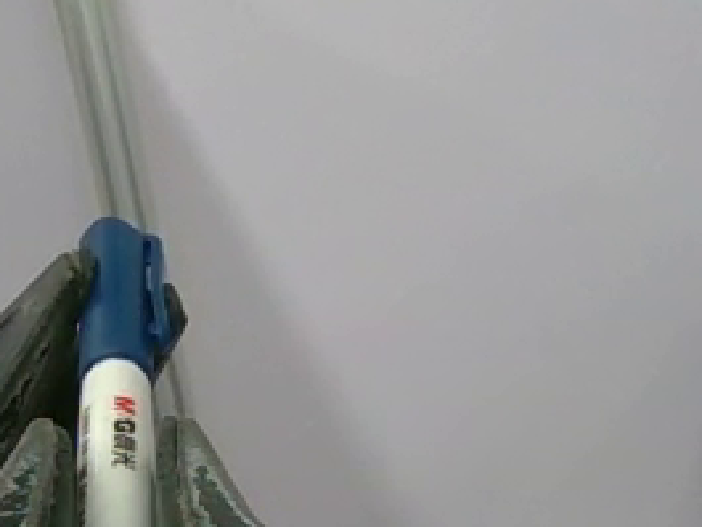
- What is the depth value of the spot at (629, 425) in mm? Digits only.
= 760
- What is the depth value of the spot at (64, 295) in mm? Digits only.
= 178
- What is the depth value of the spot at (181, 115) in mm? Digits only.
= 932
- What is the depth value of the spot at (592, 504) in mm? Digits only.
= 777
